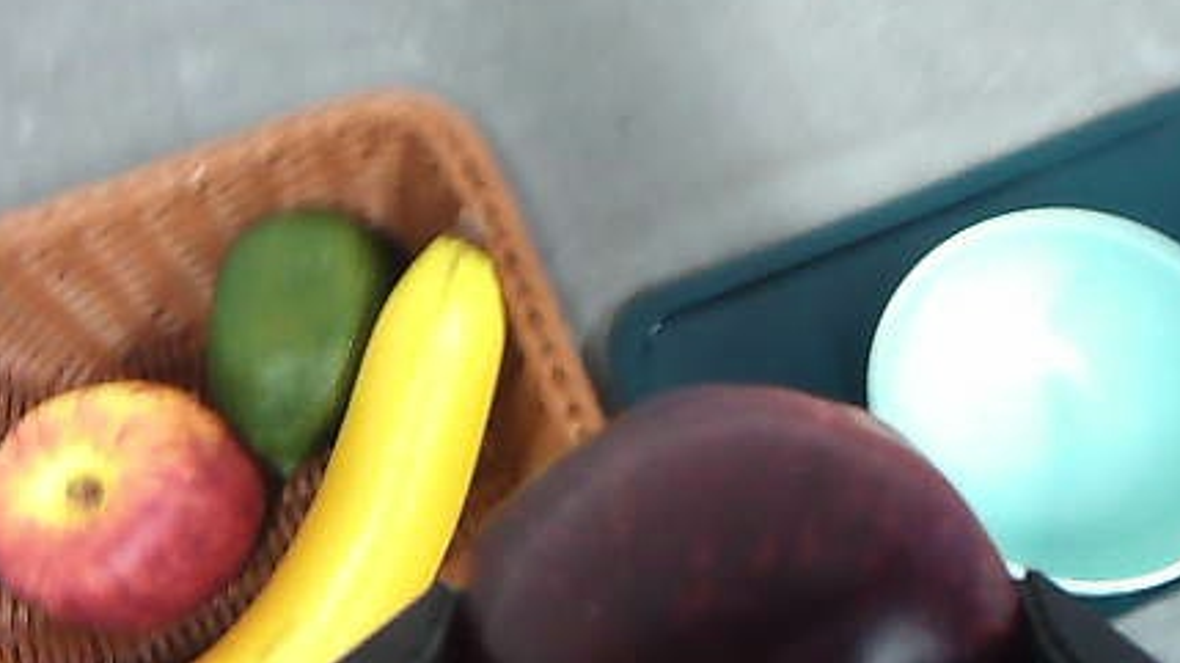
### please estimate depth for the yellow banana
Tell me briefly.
The yellow banana lies at roughly 36.0 cm from the camera.

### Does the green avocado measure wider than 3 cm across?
Yes

